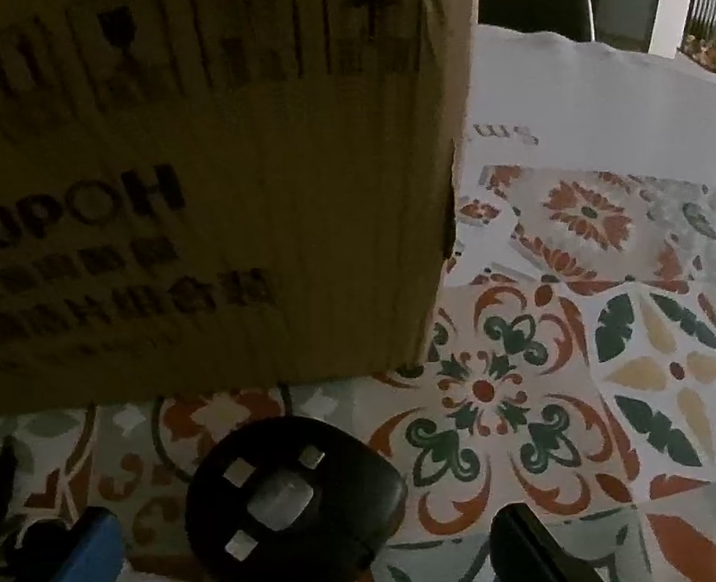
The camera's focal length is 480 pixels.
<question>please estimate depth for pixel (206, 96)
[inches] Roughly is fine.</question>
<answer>3 inches.</answer>
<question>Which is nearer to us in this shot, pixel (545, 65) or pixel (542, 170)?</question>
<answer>Pixel (542, 170).</answer>
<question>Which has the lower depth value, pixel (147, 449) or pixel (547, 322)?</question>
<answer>Pixel (147, 449).</answer>
